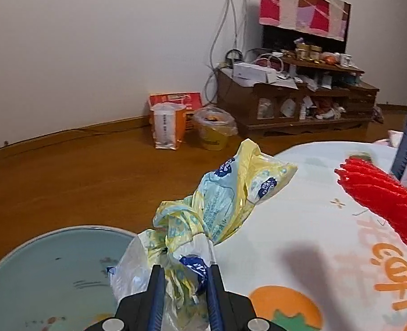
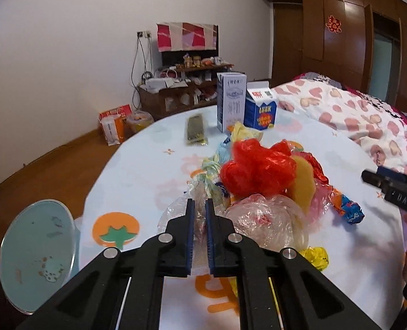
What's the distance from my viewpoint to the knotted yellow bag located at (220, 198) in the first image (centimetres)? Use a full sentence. The estimated depth of the knotted yellow bag located at (220, 198) in the first image from the camera is 15.6 centimetres.
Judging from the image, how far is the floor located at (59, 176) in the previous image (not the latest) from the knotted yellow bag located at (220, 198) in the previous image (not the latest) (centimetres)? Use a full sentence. The distance of the floor located at (59, 176) in the previous image (not the latest) from the knotted yellow bag located at (220, 198) in the previous image (not the latest) is about 154.4 centimetres.
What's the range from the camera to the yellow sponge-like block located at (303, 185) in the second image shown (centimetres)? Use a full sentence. The yellow sponge-like block located at (303, 185) in the second image shown is at a depth of 16.1 centimetres.
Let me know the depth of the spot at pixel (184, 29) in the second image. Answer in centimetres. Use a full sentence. The spot at pixel (184, 29) in the second image is at a depth of 164.8 centimetres.
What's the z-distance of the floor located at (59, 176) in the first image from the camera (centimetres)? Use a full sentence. Seen from the camera, the floor located at (59, 176) in the first image lies at a depth of 144.9 centimetres.
